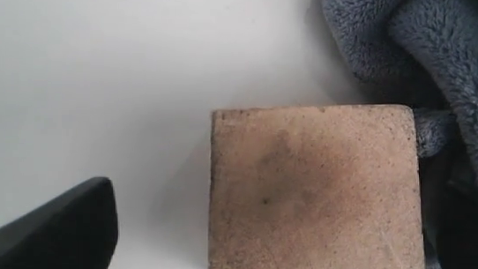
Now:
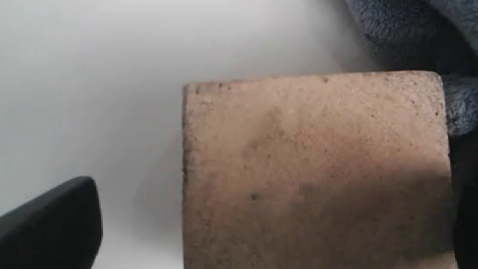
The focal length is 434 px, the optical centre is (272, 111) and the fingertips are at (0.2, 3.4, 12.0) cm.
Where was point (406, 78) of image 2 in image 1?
[385, 110]
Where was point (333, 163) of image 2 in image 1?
[328, 176]
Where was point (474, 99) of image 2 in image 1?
[439, 128]
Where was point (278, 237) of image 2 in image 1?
[284, 234]
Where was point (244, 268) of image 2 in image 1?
[256, 259]
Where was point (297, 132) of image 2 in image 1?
[300, 150]
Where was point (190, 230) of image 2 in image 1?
[215, 227]
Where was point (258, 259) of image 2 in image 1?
[268, 252]
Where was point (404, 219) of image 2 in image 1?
[382, 221]
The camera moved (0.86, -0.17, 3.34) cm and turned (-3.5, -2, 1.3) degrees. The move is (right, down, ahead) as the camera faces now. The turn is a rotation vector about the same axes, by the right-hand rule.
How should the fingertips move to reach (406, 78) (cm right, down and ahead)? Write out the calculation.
Same point in image 1: (385, 110)
Lens distortion: small
With the camera's turn undone = (385, 110) rotated by (3.5, 2, -1.3) degrees = (401, 81)
Parallax in x = 401 − 406 = -5 px, too small to triangulate
Depth by eye ≈ 12.8 cm
Right of the camera = (x − centre x) × depth ÷ focal length = (406 − 272) × 12.8 ÷ 434 = 4.0 cm
Down from the camera = (y − centre y) × depth ÷ focal length = (78 − 111) × 12.8 ÷ 434 = -1.0 cm
From the fingertips = (right, down, depth) − fingertips = (4.0, -1.0, 12.8) − (0.2, 3.4, 12.0) = (3.8, -4.4, 0.8) cm
Between the fingers? no
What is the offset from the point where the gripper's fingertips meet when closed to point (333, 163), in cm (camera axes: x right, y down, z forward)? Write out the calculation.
Same point in image 1: (328, 176)
Lens distortion: small
With the camera's turn undone = (328, 176) rotated by (3.5, 2, -1.3) degrees = (344, 148)
Parallax in y = 148 − 163 = -15 px
Pixels from centre = 148 − 111 = 37 px
Depth = (focal length × move down − pixels from centre × move ahead) ÷ parallax = (434 × (-0.17) − 37 × 3.34) ÷ (-15) = (-73.78 − 123.58) ÷ (-15) = -197.36 ÷ (-15) = 13.2 cm
Right of the camera = (x − centre x) × depth ÷ focal length = (333 − 272) × 13.2 ÷ 434 = 1.9 cm
Down from the camera = (y − centre y) × depth ÷ focal length = (163 − 111) × 13.2 ÷ 434 = 1.6 cm
From the fingertips = (right, down, depth) − fingertips = (1.9, 1.6, 13.2) − (0.2, 3.4, 12.0) = (1.7, -1.8, 1.2) cm
Between the fingers? no
